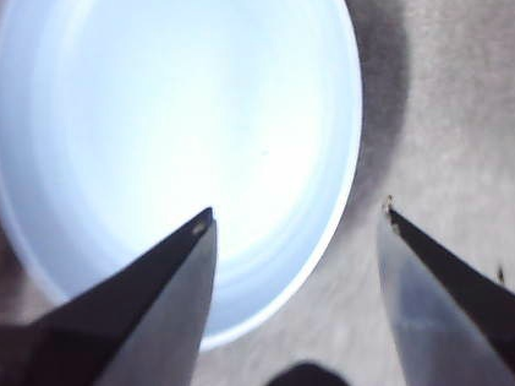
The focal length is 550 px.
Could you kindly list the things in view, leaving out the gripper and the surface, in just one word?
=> Dish
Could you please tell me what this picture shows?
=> A blurry close-up shows a pale blue, rounded dish on a greyish-brown surface, with the two fingers of a gripper reaching in from the bottom.
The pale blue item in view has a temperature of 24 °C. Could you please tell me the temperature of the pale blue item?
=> The temperature of the pale blue item is 24 °C.
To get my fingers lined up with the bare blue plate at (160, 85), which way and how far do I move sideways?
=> Left by 6.7 centimetres.
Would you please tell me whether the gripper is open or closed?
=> It is open.
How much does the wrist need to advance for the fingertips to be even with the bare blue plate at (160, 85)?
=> 15.0 centimetres.
